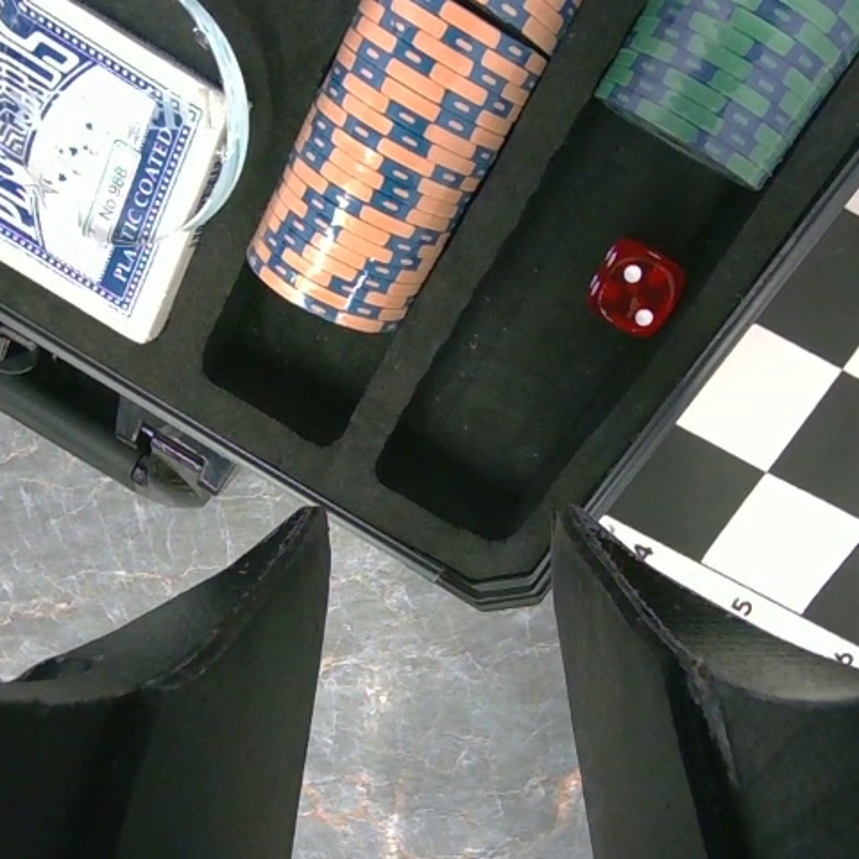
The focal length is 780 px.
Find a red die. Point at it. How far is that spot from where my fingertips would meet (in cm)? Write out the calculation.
Where the fingertips would meet: pixel (438, 519), depth: about 15.0 cm
Red die: pixel (637, 281), depth: about 18.1 cm
Ahead = object depth - fingertip depth = 18.1 - 15.0 = 3.1 cm
Right of the fingertips: about 4.6 cm
Down from the fingertips: about -5.2 cm
Distance = sqrt(ahead^2 + right^2 + down^2) = sqrt(3.1^2 + 4.6^2 + (-5.2)^2) = 7.6 cm
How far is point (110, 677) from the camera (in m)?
0.069
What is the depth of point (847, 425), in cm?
22.7
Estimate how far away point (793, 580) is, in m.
0.247
